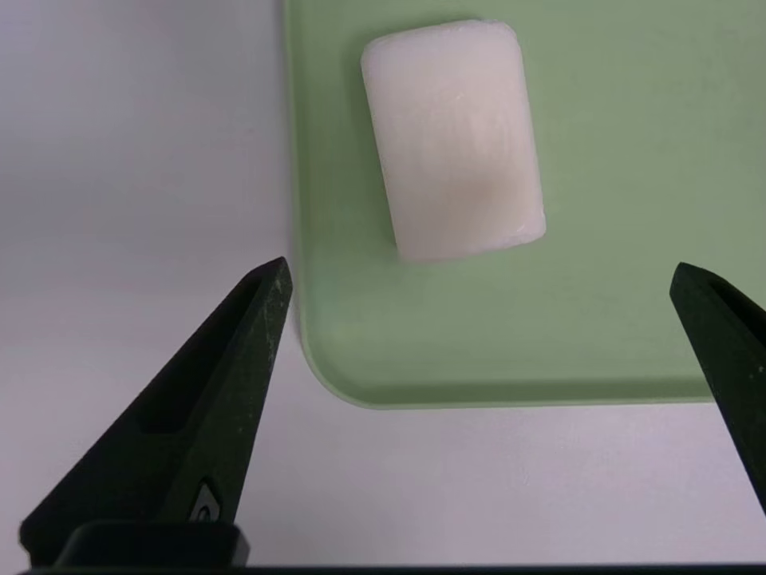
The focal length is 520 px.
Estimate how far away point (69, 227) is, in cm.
22.2
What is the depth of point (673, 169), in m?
0.23
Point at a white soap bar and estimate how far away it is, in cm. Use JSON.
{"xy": [452, 140], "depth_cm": 19.2}
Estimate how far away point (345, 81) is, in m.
0.21
